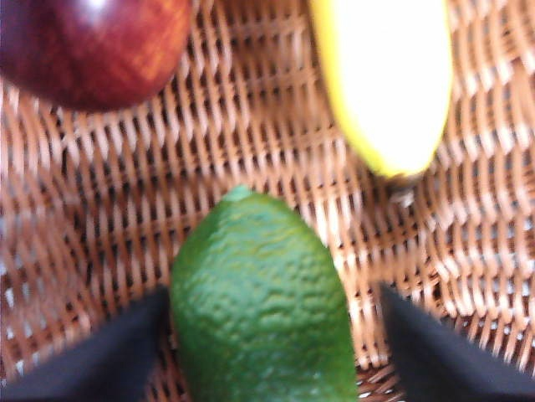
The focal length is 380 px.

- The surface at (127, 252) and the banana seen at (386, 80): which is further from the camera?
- The surface at (127, 252) is further.
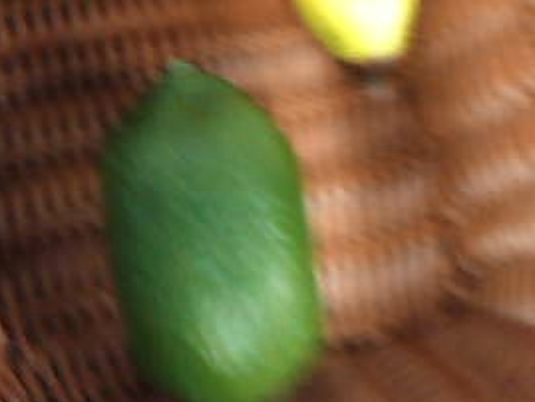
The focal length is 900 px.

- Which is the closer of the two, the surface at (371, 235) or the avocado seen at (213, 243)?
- The avocado seen at (213, 243), it seems.
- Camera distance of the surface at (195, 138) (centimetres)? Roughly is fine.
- That's 21 cm.
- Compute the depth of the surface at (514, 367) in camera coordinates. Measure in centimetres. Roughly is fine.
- Roughly 23 cm.
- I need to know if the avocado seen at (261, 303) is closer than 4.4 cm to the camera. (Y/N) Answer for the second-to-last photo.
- N
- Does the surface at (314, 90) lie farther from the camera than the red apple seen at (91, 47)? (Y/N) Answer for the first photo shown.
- Y
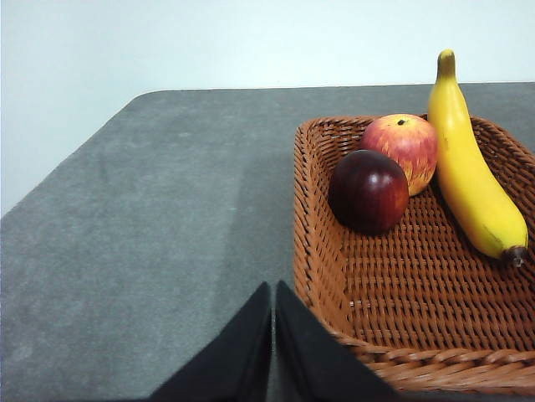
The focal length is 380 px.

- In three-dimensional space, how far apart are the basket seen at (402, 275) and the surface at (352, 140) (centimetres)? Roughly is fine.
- It comes to 17 cm.
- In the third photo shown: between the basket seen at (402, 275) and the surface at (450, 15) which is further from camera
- the surface at (450, 15)
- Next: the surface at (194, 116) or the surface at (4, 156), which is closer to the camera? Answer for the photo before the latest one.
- The surface at (194, 116) is closest.
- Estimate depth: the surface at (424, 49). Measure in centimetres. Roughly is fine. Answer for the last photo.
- Approximately 66 cm.
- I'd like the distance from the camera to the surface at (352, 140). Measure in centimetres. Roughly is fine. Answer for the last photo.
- Maybe 40 cm.
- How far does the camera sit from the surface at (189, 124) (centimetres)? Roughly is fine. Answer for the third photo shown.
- Looks like 57 cm.
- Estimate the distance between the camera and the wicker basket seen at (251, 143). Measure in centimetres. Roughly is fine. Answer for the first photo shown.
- Approximately 15 cm.
